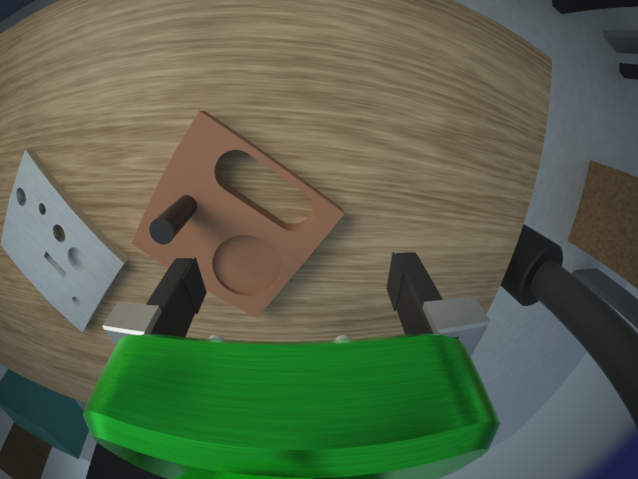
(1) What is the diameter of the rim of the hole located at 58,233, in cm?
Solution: Around 1.8 cm.
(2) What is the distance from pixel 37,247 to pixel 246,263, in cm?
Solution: Around 22.9 cm.
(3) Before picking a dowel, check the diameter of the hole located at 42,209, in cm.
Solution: Around 1.2 cm.
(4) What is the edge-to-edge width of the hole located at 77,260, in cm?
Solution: Around 2.6 cm.
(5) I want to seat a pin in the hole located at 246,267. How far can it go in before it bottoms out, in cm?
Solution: Around 0.4 cm.
